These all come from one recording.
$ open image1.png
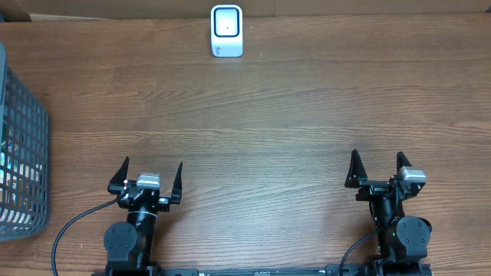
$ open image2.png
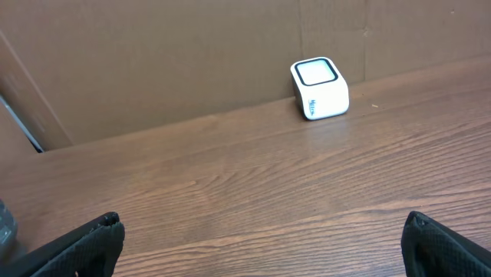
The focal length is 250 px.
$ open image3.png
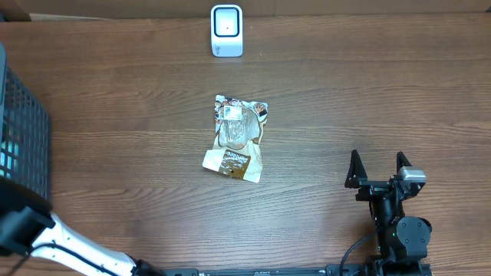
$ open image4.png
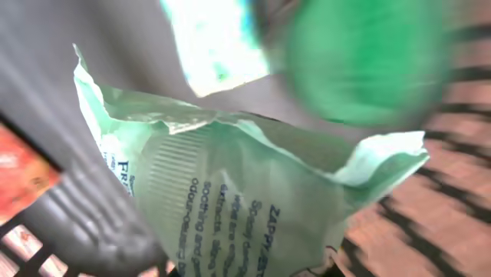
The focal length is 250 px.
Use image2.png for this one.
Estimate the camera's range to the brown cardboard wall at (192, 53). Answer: It's roughly 21.9 inches from the lens.
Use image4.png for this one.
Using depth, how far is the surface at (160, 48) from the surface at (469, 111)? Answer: About 8.8 inches, straight-line.
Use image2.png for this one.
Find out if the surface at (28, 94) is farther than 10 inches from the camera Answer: yes
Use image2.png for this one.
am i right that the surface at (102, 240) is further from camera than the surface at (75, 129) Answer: no
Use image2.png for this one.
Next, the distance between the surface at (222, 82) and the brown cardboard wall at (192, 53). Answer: Around 3.7 inches.
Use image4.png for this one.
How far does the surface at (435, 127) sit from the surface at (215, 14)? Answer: It comes to 7.2 inches.
